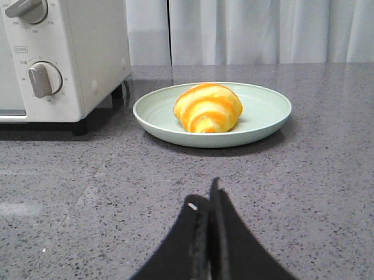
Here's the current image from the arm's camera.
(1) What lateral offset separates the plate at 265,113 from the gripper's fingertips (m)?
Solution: Centering the tool tip on the plate at 265,113 calls for a sideways translation of 0.080 meters right.
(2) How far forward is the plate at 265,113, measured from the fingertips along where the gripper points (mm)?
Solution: Along where the gripper points, the separation between its tips and the plate at 265,113 is 332 millimeters.
